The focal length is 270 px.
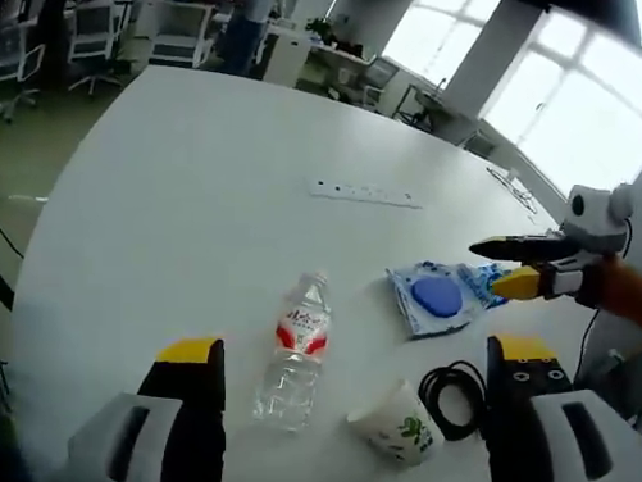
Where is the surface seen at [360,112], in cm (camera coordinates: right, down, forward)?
(14.7, -50.6, 96.6)

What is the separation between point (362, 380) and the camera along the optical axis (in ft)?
0.882

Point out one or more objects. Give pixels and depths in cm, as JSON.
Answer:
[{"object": "white table", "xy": [195, 200], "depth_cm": 35.4}]

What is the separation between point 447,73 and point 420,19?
4.327 feet

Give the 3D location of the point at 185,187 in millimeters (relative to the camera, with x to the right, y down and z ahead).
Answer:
(-205, -75, 362)

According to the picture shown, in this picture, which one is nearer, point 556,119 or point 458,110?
point 556,119

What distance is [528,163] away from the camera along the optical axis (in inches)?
75.08

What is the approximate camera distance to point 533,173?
6.127ft

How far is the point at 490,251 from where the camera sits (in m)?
0.269

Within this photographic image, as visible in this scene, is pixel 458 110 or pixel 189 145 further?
pixel 458 110

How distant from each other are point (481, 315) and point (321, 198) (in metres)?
0.361

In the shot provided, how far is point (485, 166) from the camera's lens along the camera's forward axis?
1.310 m

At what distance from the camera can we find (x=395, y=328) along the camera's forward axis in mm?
333

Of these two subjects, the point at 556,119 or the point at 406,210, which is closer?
the point at 406,210

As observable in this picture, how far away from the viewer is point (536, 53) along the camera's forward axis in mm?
1588

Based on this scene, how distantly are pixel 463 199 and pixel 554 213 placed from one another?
1.852m

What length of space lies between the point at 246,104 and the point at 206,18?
175.0cm

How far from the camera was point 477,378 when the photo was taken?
309 mm
